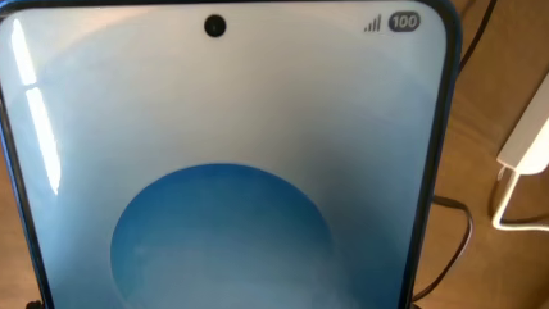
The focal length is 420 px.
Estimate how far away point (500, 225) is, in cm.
52.2
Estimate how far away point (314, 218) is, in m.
0.08
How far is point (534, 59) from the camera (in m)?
0.39
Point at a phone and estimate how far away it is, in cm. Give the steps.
Location: (222, 116)
Edge pixels: (18, 204), (430, 197)
Size in the image = √((430 − 18)² + (204 − 197)²) = 412 px
True size ≈ 7.4 cm
Depth = focal length × true size ÷ size in the image = 420 × 7.4 ÷ 412 = 7.5 cm
